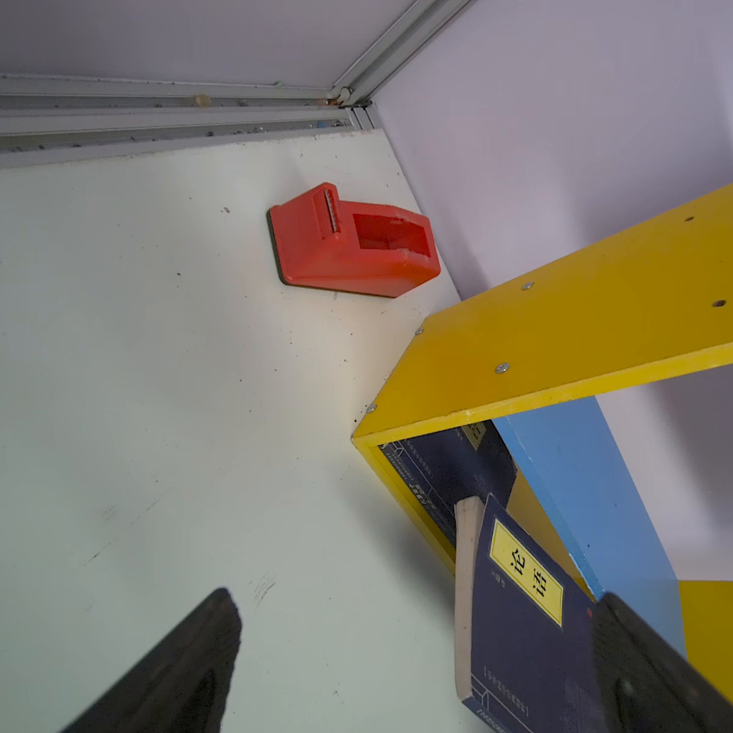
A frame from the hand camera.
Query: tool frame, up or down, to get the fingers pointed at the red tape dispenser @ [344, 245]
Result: Up
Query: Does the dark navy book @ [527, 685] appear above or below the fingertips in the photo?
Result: Below
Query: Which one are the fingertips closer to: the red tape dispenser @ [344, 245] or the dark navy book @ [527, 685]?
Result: The dark navy book
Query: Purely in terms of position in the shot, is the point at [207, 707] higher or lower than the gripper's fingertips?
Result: Lower
